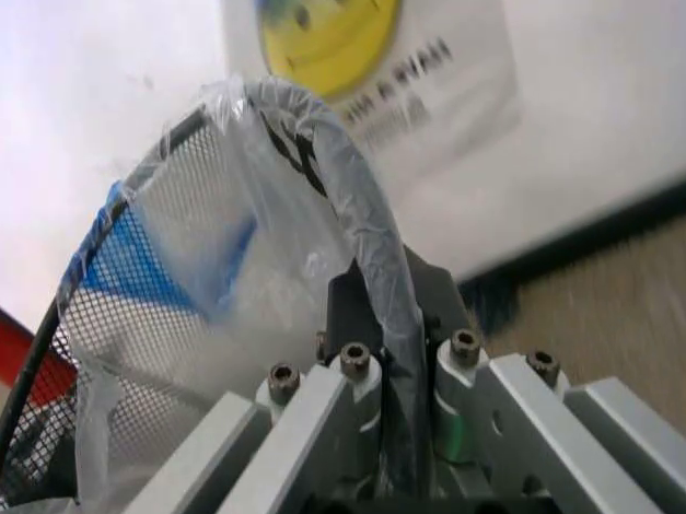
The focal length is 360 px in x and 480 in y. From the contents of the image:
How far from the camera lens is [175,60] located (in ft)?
1.350

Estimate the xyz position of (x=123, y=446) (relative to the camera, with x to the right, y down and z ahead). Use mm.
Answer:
(-127, 82, 202)

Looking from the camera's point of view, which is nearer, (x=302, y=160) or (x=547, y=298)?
(x=302, y=160)

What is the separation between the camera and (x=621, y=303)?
1.458ft

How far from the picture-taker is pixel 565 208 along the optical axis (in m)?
0.472

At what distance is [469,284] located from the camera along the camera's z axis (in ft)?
1.781

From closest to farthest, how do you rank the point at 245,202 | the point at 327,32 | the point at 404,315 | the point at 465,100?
the point at 404,315, the point at 245,202, the point at 327,32, the point at 465,100

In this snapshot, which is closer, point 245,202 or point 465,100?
point 245,202

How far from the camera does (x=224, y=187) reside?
7.23 inches

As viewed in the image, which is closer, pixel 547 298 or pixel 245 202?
pixel 245 202

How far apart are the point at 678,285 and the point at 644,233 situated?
0.066 metres

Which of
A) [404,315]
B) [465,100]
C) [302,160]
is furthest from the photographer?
[465,100]

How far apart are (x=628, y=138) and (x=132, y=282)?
20.45 inches

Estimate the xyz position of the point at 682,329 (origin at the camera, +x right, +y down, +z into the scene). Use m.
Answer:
(0.383, 0.062, 0.399)

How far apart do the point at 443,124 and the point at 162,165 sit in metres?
0.332

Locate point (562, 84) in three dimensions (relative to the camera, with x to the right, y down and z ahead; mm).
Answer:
(244, -143, 394)

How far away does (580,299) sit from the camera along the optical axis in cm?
47.4

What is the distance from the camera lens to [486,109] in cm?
41.3

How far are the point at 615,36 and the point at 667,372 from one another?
277 millimetres

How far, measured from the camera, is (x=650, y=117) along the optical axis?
0.404 metres

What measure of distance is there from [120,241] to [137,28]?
28.7cm

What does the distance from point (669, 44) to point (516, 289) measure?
0.872ft

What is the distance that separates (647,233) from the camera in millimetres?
464
